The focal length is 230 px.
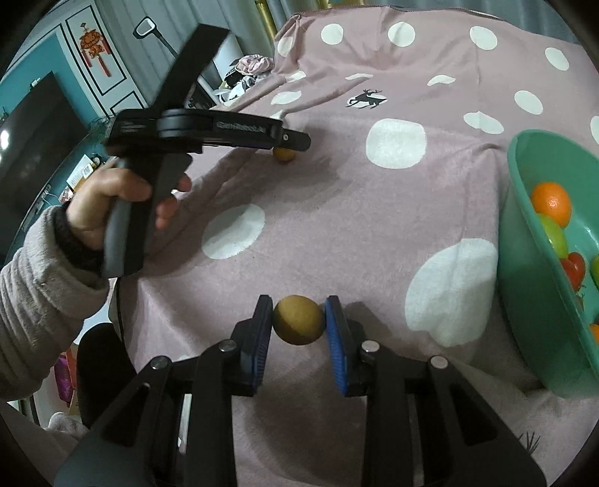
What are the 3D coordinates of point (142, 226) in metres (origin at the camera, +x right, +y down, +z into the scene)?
(-0.125, -0.014, 0.150)

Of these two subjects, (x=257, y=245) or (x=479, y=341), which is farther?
(x=257, y=245)

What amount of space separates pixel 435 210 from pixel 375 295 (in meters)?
0.09

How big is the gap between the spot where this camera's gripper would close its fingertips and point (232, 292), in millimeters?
73

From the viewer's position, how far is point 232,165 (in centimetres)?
25.6

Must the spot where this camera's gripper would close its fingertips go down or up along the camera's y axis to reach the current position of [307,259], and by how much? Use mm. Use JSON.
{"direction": "up", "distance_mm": 26}

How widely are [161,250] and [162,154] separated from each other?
0.412ft

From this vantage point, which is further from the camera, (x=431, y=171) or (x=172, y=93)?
(x=431, y=171)

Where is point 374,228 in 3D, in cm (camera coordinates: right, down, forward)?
(5.7, -1.3, 17.3)

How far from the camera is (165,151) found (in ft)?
0.41

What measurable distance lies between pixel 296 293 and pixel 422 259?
0.293ft

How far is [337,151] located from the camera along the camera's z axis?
9.89 inches

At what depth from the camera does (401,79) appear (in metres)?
0.37

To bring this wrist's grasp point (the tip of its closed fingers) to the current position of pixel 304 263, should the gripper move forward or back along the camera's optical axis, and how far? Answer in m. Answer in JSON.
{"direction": "forward", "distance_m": 0.044}

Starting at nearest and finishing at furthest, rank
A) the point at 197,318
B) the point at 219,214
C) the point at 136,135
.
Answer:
the point at 136,135 < the point at 197,318 < the point at 219,214

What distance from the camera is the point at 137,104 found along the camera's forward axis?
158.0 centimetres

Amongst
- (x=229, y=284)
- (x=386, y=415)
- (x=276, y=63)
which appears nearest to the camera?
(x=386, y=415)

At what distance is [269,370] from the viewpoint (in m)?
0.12

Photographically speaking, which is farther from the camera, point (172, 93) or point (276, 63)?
point (276, 63)

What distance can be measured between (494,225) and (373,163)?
147 millimetres

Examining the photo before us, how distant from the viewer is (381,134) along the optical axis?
0.22 meters

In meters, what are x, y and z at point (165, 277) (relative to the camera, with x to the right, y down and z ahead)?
(-0.129, 0.030, 0.190)

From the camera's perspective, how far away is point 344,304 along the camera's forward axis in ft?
0.47

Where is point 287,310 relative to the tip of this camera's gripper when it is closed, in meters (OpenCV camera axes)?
(-0.008, -0.004, -0.017)

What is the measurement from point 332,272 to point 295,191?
104 mm

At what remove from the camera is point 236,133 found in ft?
0.44
